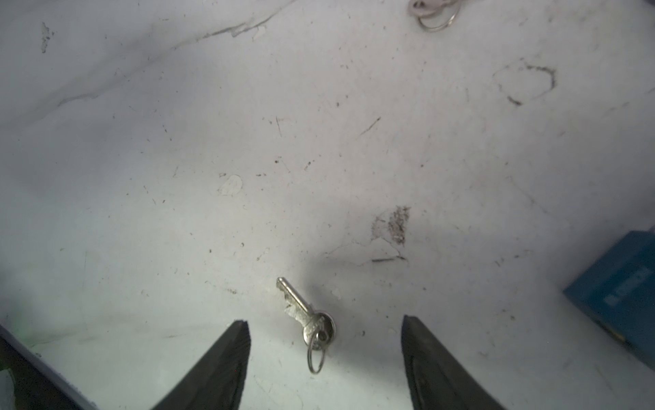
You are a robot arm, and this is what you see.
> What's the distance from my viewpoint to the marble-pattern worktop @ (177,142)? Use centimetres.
16.0 centimetres
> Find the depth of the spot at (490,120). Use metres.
0.110 metres
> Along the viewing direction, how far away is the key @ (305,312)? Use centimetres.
12.9 centimetres
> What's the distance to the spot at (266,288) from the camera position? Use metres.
0.135 metres
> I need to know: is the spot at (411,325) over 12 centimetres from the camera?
No
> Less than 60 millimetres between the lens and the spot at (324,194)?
No
